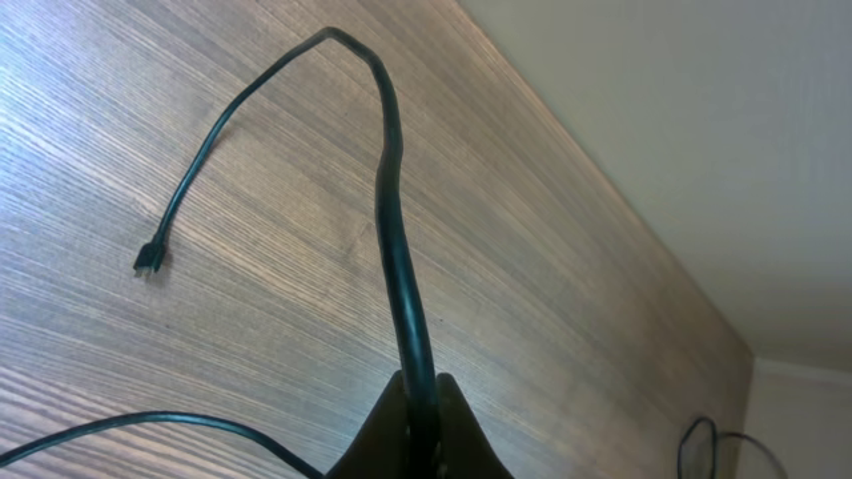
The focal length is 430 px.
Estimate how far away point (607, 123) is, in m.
0.56
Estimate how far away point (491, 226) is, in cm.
51.1
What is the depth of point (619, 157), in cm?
60.6
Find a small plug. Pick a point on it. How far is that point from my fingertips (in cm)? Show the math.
Where the fingertips would meet: pixel (422, 393), depth ≈ 9.5 cm
Small plug: pixel (152, 253), depth ≈ 31.3 cm
Ahead = object depth - fingertip depth = 31.3 - 9.5 = 21.8 cm
Right of the fingertips ≈ -19.9 cm
Down from the fingertips ≈ -2.4 cm
Straight-line distance = sqrt(ahead^2 + right^2 + down^2) = sqrt(21.8^2 + (-19.9)^2 + (-2.4)^2) = 29.6 cm
